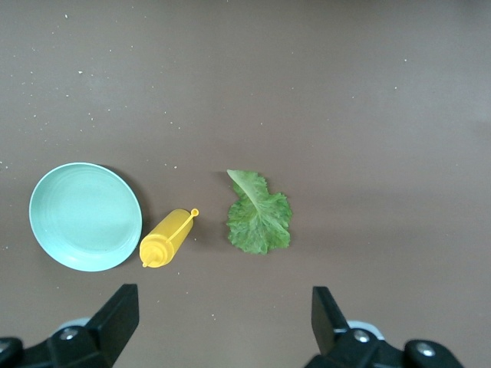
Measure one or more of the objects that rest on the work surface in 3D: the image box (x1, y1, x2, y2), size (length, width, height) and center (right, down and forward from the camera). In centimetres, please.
1. yellow squeeze bottle: [140, 209, 199, 268]; [5.7, 4.8, 15.3]; [-11.0, 7.4, 46.5] cm
2. green lettuce leaf: [227, 170, 292, 255]; [14.8, 11.0, 3.3]; [2.6, 5.2, 52.0] cm
3. turquoise plate: [29, 163, 142, 271]; [19.4, 18.7, 2.3]; [-28.3, 6.0, 53.1] cm

